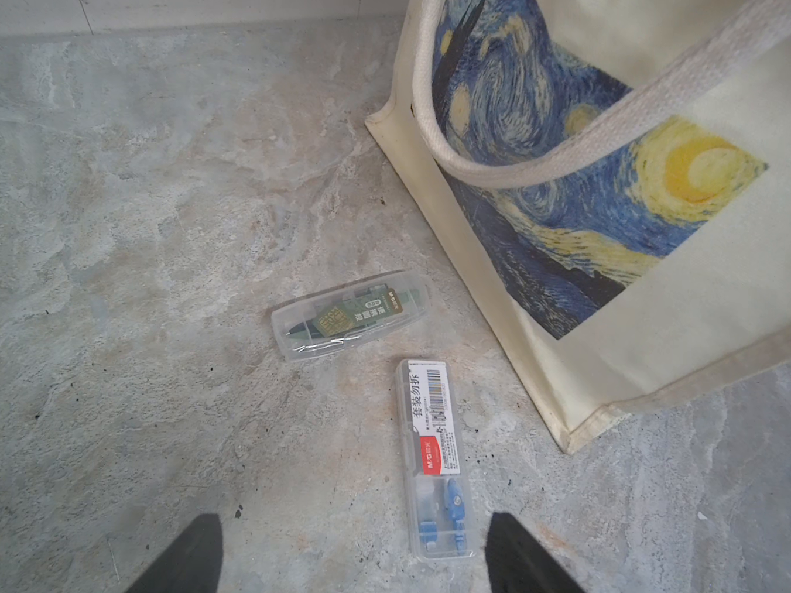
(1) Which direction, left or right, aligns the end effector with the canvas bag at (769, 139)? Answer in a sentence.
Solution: In the photo, the canvas bag is found to the right of the gripper.
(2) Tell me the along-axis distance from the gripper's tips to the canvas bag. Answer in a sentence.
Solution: The approach-axis offset between the TCP and the canvas bag is 0.093 meters.
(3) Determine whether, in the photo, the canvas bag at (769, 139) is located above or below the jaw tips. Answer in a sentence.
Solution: The canvas bag at (769, 139) appears above the jaw tips in the photo.
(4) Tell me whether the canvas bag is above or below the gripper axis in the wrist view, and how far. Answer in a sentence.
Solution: The TCP, moving up or down in the tool frame to center on the canvas bag, needs to go 0.073 meters up.
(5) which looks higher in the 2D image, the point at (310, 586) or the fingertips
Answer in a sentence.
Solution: In the 2D image, the fingertips appear higher than the point at (310, 586).
